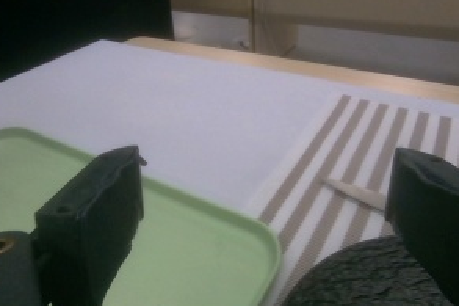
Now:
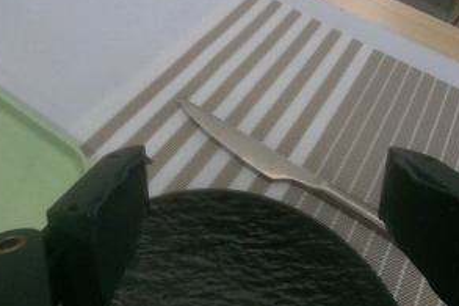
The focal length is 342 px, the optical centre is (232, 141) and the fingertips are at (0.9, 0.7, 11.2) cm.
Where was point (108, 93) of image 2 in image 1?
[260, 182]
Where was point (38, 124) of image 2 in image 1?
[219, 209]
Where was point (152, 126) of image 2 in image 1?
[307, 202]
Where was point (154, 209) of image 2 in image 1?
[347, 261]
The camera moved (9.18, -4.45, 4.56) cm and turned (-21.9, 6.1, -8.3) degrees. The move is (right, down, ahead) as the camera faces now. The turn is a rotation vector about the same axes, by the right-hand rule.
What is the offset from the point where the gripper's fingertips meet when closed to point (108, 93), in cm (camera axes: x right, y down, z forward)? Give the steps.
In image 1: (260, 182)
Lens distortion: small
With the camera's turn undone = (260, 182) rotated by (21.9, -6.1, 8.3) degrees = (227, 50)
Disparity in x = 227 - 108 = 119 px
Pixels from centre = 227 - 232 = -5 px
Depth = (focal length * move right - pixels from centre * move ahead) / disparity = (342 * 9.18 - (-5) * 4.56) / 119 = (3139.56 - (-22.8)) / 119 = 3162.36 / 119 = 26.6 cm
Right of the camera = (x - centre x) * depth / focal length = (108 - 232) * 26.6 / 342 = -9.6 cm
Down from the camera = (y - centre y) * depth / focal length = (93 - 141) * 26.6 / 342 = -3.7 cm
From the fingertips = (right, down, depth) - fingertips = (-9.6, -3.7, 26.6) - (0.9, 0.7, 11.2) = (-10.5, -4.4, 15.4) cm
Would closing now pinch that exact spot? no
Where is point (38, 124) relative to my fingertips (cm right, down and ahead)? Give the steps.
In image 1: (219, 209)
Lens distortion: small
With the camera's turn undone = (219, 209) rotated by (21.9, -6.1, 8.3) degrees = (182, 72)
Disparity in x = 182 - 38 = 144 px
Pixels from centre = 182 - 232 = -50 px
Depth = (focal length * move right - pixels from centre * move ahead) / disparity = (342 * 9.18 - (-50) * 4.56) / 144 = (3139.56 - (-228)) / 144 = 3367.56 / 144 = 23.4 cm
Right of the camera = (x - centre x) * depth / focal length = (38 - 232) * 23.4 / 342 = -13.3 cm
Down from the camera = (y - centre y) * depth / focal length = (124 - 141) * 23.4 / 342 = -1.2 cm
From the fingertips = (right, down, depth) - fingertips = (-13.3, -1.2, 23.4) - (0.9, 0.7, 11.2) = (-14.2, -1.9, 12.2) cm
Would closing now pinch that exact spot? no
